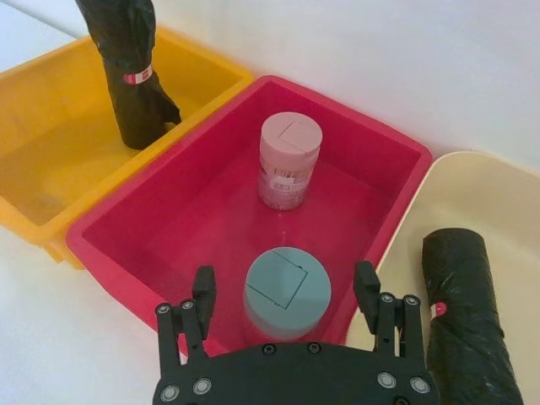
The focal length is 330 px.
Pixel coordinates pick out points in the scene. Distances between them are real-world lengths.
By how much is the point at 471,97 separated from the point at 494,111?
0.021m

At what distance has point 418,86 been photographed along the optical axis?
0.932 ft

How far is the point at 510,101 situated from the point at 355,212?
6.00 inches

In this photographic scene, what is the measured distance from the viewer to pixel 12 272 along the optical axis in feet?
0.865

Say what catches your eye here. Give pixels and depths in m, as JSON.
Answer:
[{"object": "grey-blue jar", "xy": [287, 291], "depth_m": 0.187}, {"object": "red bin", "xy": [169, 245], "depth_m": 0.287}, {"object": "similar black roll", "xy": [464, 321], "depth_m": 0.232}]

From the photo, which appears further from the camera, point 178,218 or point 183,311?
point 178,218

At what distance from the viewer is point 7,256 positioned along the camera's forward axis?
269 millimetres

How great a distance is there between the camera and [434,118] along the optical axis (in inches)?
11.59

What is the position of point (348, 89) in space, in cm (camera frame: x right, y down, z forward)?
(7.5, -10.9, 32.0)

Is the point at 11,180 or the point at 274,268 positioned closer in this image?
the point at 274,268

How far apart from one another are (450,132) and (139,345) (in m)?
0.313

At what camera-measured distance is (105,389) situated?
0.747 ft

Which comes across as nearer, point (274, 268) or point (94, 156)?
point (274, 268)

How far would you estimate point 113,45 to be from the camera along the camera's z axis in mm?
247

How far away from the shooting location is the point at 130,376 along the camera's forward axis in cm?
23.3

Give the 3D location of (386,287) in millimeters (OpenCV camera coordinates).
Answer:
(100, 73, 286)

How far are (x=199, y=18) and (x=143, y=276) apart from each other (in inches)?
10.76

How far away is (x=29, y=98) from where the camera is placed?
1.040 ft
